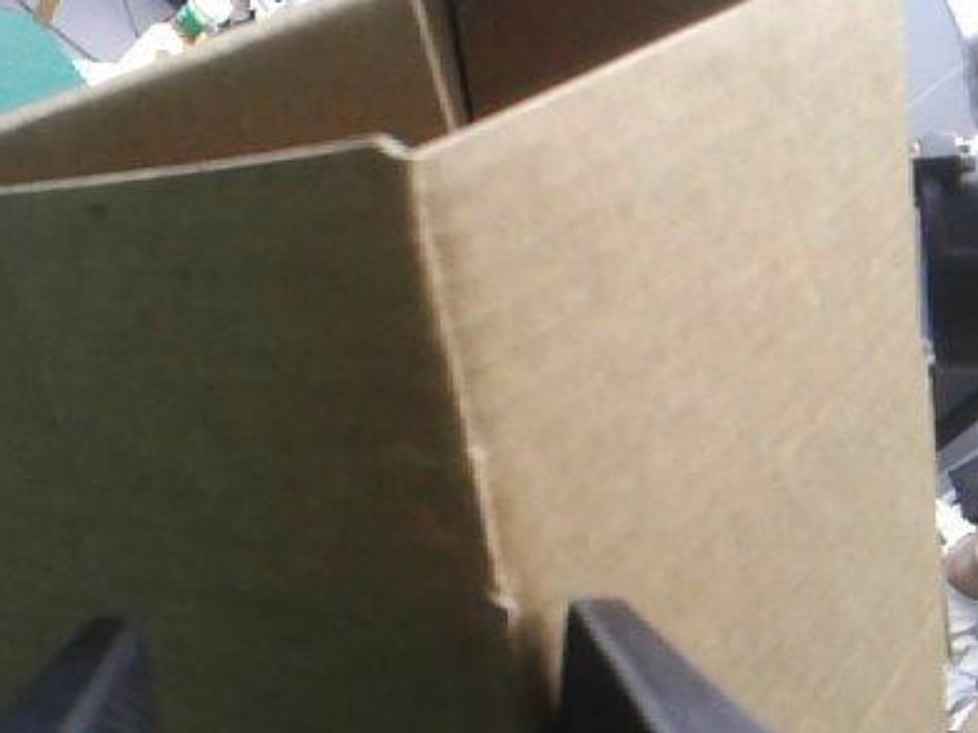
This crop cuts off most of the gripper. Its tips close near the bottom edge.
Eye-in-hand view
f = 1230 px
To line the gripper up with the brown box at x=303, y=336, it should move 5 mm to the left and 34 mm up.
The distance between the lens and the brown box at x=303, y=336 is 115 mm.
